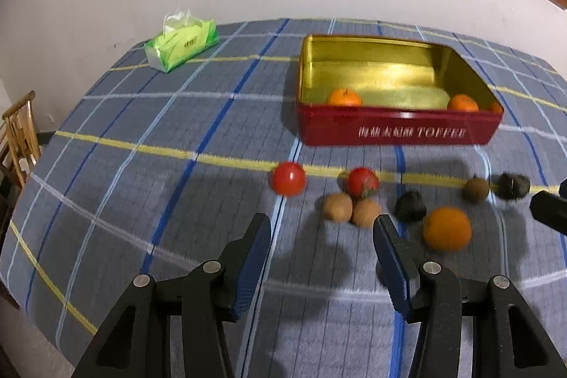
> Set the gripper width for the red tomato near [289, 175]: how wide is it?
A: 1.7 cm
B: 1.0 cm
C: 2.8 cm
C: 2.8 cm
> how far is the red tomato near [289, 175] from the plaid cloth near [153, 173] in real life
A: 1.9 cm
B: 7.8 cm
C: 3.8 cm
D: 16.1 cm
D: 16.1 cm
